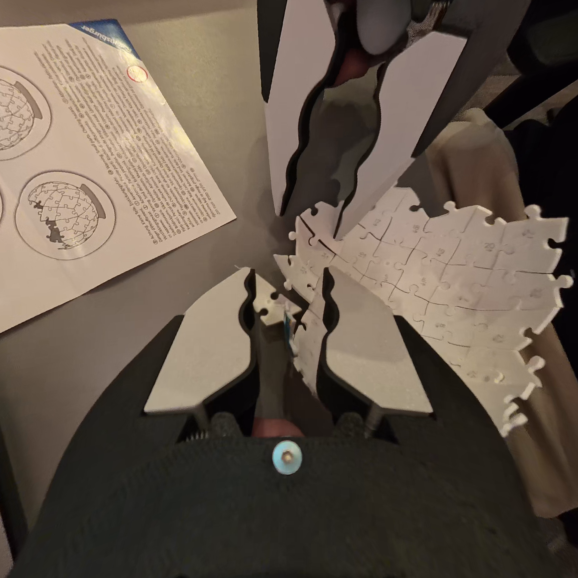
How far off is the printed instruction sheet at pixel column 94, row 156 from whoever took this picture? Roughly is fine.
15cm
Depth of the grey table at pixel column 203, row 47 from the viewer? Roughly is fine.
17cm
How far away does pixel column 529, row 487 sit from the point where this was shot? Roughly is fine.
22cm
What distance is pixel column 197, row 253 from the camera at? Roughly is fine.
16cm
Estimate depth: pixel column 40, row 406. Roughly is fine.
13cm
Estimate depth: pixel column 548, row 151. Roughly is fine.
23cm
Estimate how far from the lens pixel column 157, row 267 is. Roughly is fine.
15cm
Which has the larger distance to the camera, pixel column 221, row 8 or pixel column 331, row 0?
pixel column 221, row 8
